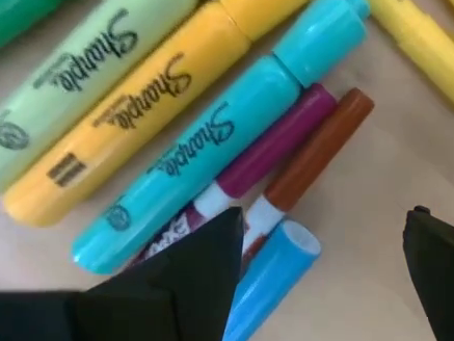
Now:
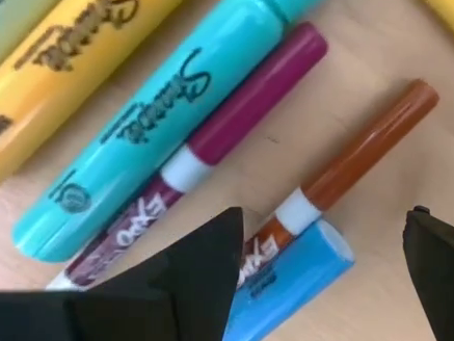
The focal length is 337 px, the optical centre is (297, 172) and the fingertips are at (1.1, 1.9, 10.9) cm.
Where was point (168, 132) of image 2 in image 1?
[199, 169]
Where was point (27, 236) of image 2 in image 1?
[83, 251]
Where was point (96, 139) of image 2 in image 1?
[143, 172]
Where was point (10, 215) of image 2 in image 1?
[73, 235]
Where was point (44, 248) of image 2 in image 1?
[96, 262]
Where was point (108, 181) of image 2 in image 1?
[151, 208]
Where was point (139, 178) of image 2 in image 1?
[177, 206]
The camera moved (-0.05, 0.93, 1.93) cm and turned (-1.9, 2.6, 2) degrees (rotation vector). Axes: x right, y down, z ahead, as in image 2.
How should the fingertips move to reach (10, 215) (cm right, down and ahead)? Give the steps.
Match in image 1: (73, 235)
Lens distortion: small
Corrected for the turn = (73, 235) rotated by (1.9, -2.6, -2) degrees = (54, 234)
Parallax in x = 54 - 10 = 44 px
Pixels from centre = 54 - 297 = -243 px
Depth = (focal length × move right - pixels from centre × move ahead) / parallax = (337 × (-0.05) - (-243) × 1.93) / 44 = (-16.85 - (-468.99)) / 44 = 452.14 / 44 = 10.3 cm
Right of the camera = (x - centre x) × depth / focal length = (10 - 297) × 10.3 / 337 = -8.8 cm
Down from the camera = (y - centre y) × depth / focal length = (215 - 172) × 10.3 / 337 = 1.3 cm
Offset = (right, down, depth) - fingertips = (-8.8, 1.3, 10.3) - (1.1, 1.9, 10.9) = (-9.9, -0.6, -0.6) cm
Between the fingers? no
